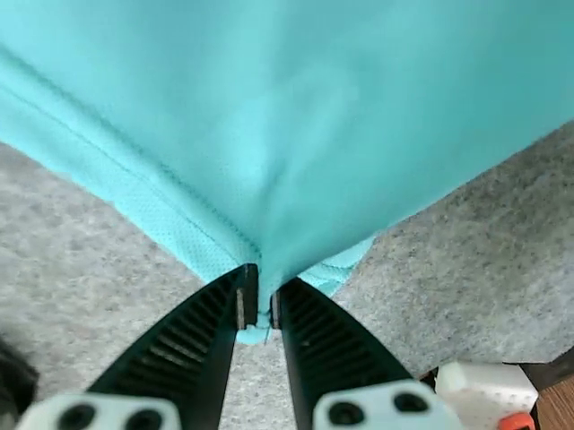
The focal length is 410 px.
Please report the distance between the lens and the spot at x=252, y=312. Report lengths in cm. around 12.1 cm
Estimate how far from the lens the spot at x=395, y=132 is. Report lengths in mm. around 136 mm
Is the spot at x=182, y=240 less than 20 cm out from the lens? yes
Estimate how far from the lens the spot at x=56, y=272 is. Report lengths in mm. around 148 mm
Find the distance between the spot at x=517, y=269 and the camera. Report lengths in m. around 0.184 m
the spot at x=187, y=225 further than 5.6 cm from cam yes
